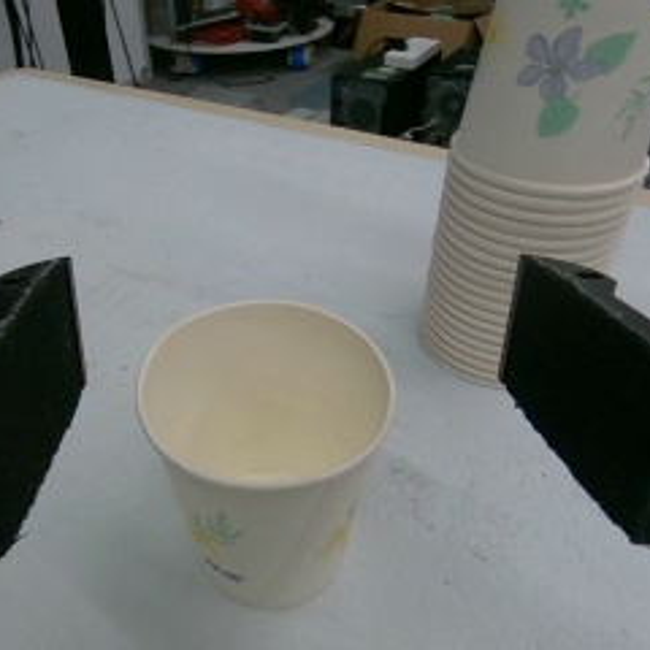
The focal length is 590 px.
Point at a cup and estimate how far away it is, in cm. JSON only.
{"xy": [269, 448], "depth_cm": 21.4}
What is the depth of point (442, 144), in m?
1.730
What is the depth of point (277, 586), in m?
0.180
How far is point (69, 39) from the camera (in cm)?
141.7
